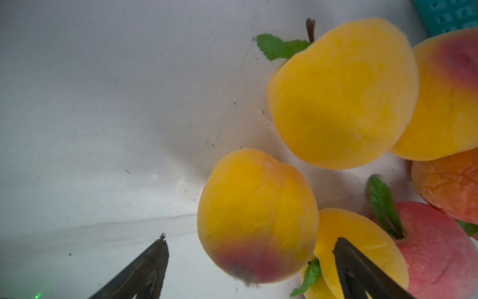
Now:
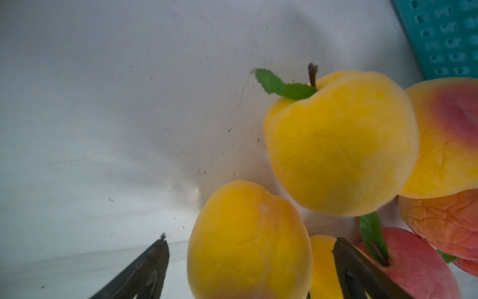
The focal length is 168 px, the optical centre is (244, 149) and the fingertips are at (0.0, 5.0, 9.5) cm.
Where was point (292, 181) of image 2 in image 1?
[293, 129]
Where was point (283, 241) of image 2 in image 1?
[287, 193]
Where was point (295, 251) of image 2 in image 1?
[300, 201]
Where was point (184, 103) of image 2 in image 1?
[191, 77]
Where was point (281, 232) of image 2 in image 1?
[286, 186]
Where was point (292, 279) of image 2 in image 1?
[297, 226]
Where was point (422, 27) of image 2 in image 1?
out of view
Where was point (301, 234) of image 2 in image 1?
[306, 190]
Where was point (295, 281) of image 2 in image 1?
[300, 229]
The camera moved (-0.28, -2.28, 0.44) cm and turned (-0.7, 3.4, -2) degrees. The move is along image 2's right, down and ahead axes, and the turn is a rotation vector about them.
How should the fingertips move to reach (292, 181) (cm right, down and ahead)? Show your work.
Same point in image 1: (293, 129)
Lens distortion: small
Without the rotation = (293, 129) rotated by (0.7, -3.4, 2) degrees = (283, 129)
Parallax in y = 129 − 181 = -52 px
Pixels from centre = 129 − 149 = -20 px
Depth = (focal length × move down − pixels from centre × move ahead) ÷ parallax = (168 × (-2.28) − (-20) × 0.44) ÷ (-52) = (-383.04 − (-8.8)) ÷ (-52) = -374.24 ÷ (-52) = 7.2 cm
Right of the camera = (x − centre x) × depth ÷ focal length = (292 − 244) × 7.2 ÷ 168 = 2.1 cm
Down from the camera = (y − centre y) × depth ÷ focal length = (181 − 149) × 7.2 ÷ 168 = 1.4 cm
From the fingertips = (right, down, depth) − fingertips = (2.1, 1.4, 7.2) − (0.0, 5.0, 9.5) = (2.1, -3.6, -2.3) cm
If I closed now, would that point be between the fingertips? no
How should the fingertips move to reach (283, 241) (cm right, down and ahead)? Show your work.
Same point in image 1: (287, 193)
Lens distortion: small
Without the rotation = (287, 193) rotated by (0.7, -3.4, 2) degrees = (275, 192)
Parallax in y = 192 − 241 = -49 px
Pixels from centre = 192 − 149 = 43 px
Depth = (focal length × move down − pixels from centre × move ahead) ÷ parallax = (168 × (-2.28) − 43 × 0.44) ÷ (-49) = (-383.04 − 18.92) ÷ (-49) = -401.96 ÷ (-49) = 8.2 cm
Right of the camera ≈ 1.9 cm
Down from the camera ≈ 4.2 cm
From the fingertips = (right, down, depth) − fingertips = (1.9, 4.2, 8.2) − (0.0, 5.0, 9.5) = (1.9, -0.8, -1.3) cm
If I closed now, would that point be between the fingertips? maybe
